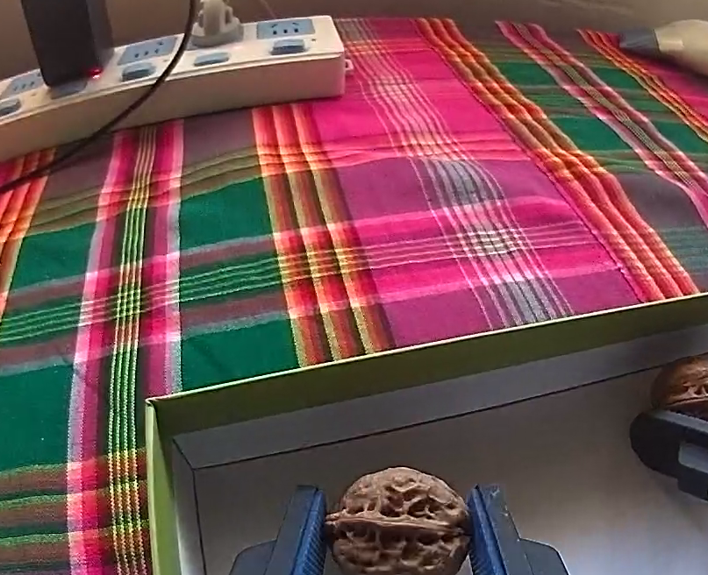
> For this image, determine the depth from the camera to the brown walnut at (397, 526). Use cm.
9 cm
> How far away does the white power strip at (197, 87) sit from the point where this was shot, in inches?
10 in
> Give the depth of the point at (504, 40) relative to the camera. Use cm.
36 cm
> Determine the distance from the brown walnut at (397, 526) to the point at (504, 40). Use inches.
14 in
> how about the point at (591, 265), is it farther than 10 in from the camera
no
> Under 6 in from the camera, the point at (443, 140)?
no
